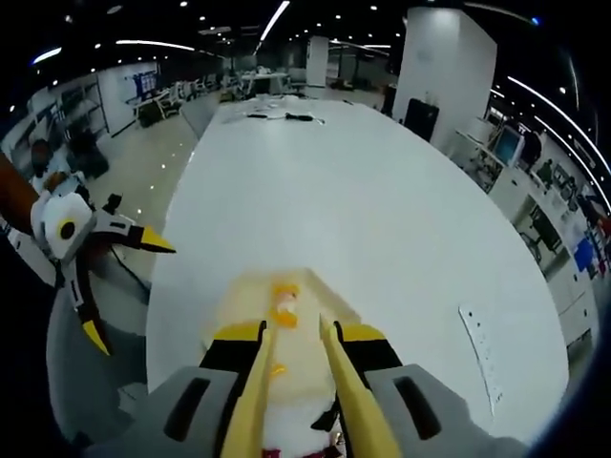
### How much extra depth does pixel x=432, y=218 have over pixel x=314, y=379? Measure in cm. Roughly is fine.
24 centimeters

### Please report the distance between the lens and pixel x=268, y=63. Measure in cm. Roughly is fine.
402 centimeters

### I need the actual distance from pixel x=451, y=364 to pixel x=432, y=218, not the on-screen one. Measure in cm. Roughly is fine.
38 centimeters

